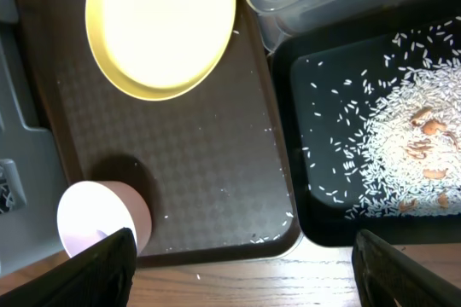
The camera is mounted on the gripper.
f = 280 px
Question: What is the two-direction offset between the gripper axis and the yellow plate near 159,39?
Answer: left by 0.094 metres, up by 0.057 metres

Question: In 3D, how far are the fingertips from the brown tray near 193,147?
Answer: 0.233 metres

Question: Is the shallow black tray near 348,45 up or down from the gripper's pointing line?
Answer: up

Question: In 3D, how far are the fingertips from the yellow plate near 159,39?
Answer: 0.286 metres

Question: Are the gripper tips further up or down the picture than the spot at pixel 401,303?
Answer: up

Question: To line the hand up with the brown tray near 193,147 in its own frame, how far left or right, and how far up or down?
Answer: left by 0.056 metres, down by 0.057 metres

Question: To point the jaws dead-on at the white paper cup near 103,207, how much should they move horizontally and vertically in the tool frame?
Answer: left by 0.181 metres, down by 0.145 metres

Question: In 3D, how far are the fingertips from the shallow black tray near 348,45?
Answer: 0.228 metres

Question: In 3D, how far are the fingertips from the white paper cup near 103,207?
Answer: 0.323 metres

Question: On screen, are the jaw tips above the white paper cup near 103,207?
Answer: no

